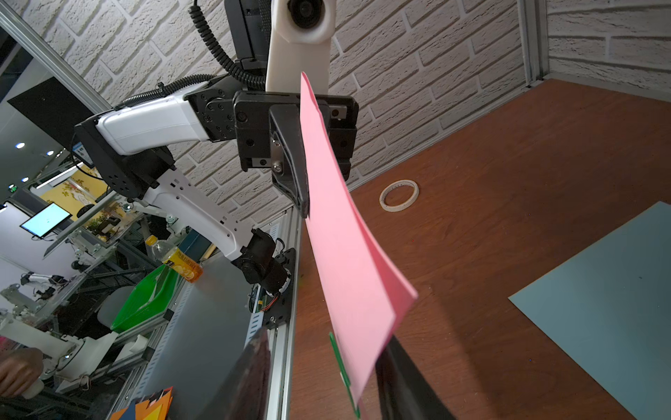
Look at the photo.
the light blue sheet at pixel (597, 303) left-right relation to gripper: Right.
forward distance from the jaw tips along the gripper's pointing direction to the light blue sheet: 12.6 centimeters.
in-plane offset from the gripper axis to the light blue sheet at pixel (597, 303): Right 29.8 centimeters, down 11.6 centimeters.
